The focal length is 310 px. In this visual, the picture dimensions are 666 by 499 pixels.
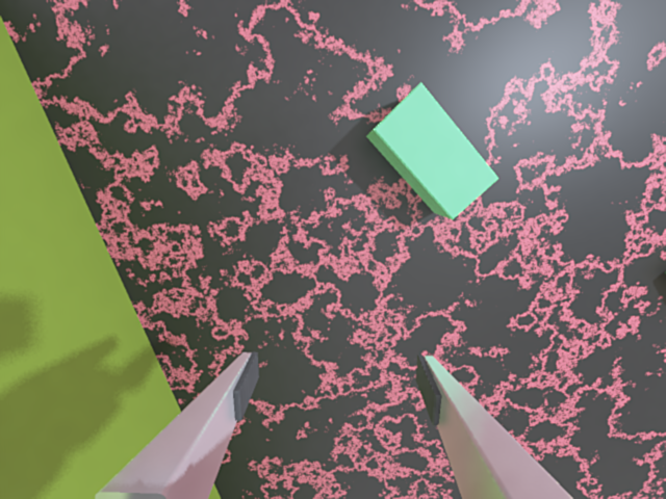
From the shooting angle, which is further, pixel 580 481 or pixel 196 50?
pixel 580 481

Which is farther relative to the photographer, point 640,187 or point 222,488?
point 222,488

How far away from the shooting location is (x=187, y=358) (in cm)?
38.7

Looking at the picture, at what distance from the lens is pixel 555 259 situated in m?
0.364

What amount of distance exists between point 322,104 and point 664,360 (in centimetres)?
53.4

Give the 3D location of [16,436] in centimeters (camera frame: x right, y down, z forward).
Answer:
(-22.7, 13.4, 22.2)

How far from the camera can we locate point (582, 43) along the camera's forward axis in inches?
12.17

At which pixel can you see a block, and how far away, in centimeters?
[432,154], 28.1 centimeters

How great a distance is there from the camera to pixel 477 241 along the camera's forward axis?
0.357m

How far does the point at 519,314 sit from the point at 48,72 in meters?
0.576

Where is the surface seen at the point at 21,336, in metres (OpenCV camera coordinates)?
(-0.244, 0.068, 0.242)

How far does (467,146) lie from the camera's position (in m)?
0.280

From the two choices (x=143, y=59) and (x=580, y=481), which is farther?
(x=580, y=481)

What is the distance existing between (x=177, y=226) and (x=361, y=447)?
0.375 meters

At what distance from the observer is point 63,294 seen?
286mm

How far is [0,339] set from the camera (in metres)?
0.228

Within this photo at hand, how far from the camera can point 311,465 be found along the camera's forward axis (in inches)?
16.97

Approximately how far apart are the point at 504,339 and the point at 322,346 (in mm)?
228
